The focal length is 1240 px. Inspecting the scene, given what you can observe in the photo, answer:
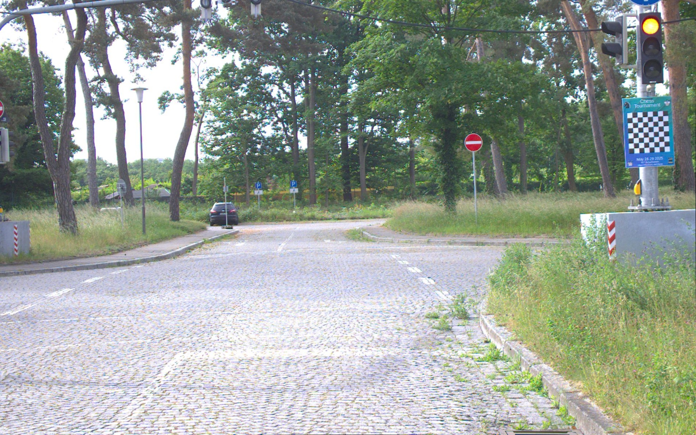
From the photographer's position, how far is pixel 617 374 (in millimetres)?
8821

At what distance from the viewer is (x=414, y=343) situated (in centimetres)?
1278

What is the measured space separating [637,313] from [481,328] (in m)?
3.48

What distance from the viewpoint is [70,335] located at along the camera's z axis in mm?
14477

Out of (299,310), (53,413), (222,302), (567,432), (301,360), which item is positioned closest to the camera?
(567,432)

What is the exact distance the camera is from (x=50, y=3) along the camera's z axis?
3347 cm

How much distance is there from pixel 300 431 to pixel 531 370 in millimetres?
3215

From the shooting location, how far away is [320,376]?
10408 millimetres

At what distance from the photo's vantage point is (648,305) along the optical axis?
11.0 meters

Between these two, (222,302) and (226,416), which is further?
(222,302)

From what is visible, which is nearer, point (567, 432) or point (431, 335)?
point (567, 432)

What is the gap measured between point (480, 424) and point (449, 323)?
20.3 feet

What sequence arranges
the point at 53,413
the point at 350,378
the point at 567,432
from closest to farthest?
the point at 567,432
the point at 53,413
the point at 350,378

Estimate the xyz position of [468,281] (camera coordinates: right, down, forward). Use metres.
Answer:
(2.07, 1.14, 20.84)

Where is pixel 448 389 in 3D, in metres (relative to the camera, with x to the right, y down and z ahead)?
(0.81, 1.38, 9.77)

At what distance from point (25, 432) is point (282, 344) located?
15.4 ft

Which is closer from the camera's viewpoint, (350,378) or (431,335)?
(350,378)

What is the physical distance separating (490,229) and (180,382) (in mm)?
30650

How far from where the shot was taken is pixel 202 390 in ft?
31.9

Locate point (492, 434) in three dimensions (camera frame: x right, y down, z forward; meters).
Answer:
(0.97, 1.45, 8.20)

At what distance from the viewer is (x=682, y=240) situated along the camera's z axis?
47.8 ft

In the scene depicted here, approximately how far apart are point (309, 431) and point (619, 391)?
85.9 inches

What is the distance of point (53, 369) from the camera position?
11.4 m
